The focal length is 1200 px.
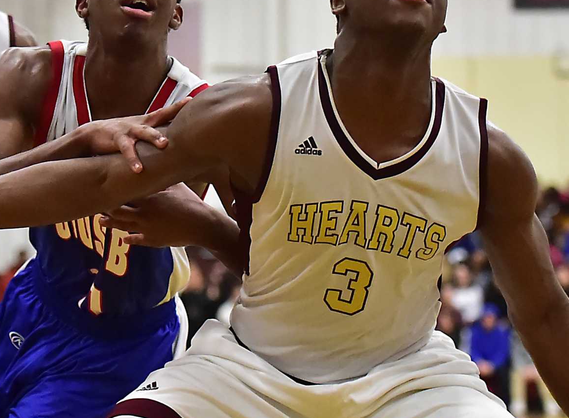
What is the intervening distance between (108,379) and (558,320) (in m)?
1.43

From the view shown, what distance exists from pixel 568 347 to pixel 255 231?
0.96 metres

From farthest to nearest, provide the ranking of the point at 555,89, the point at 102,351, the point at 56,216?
the point at 555,89
the point at 102,351
the point at 56,216

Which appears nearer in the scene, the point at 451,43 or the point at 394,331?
the point at 394,331

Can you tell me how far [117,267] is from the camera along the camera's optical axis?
3.88 metres

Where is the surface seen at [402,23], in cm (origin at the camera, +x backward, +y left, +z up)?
(-337, -33, 52)

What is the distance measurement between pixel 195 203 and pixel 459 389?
0.97 m

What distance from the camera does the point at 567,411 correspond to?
353cm

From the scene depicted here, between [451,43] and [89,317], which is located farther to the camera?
[451,43]

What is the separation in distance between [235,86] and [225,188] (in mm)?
442

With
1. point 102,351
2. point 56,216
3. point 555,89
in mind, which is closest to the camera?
point 56,216

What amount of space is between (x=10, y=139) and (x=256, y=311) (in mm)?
938

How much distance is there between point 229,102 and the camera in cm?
337

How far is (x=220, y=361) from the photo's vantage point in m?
3.48

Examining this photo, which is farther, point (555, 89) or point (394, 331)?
point (555, 89)

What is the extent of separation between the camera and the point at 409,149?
11.4 feet

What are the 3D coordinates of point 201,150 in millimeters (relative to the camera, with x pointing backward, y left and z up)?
(-3361, 234, 165)

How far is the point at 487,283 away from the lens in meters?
15.8

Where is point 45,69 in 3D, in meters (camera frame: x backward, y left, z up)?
(-3.90, 0.78, 0.46)

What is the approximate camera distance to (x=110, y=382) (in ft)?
12.8

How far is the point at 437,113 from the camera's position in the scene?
3521mm

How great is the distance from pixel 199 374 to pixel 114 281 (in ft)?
2.02

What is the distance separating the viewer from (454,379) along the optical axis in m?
3.50
